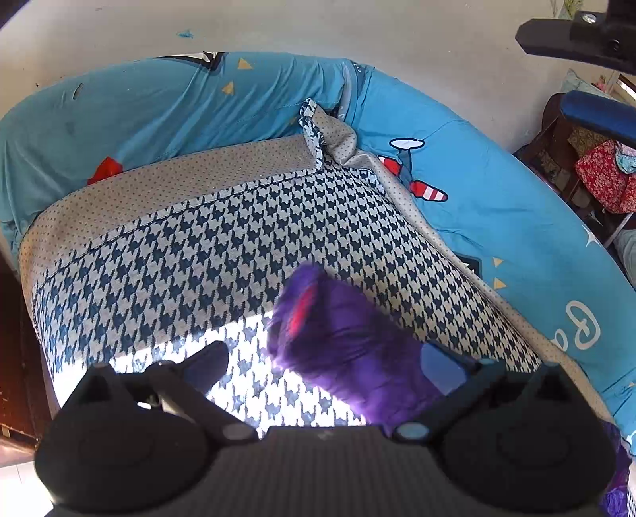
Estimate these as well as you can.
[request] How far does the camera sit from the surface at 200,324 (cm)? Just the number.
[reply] 26.5
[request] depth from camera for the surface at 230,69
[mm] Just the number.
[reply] 314
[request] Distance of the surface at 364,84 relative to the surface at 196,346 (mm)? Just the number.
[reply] 508
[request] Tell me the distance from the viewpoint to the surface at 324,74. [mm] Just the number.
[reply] 421
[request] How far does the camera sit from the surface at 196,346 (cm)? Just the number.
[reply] 25.1
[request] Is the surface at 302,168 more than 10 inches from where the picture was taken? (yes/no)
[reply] Yes
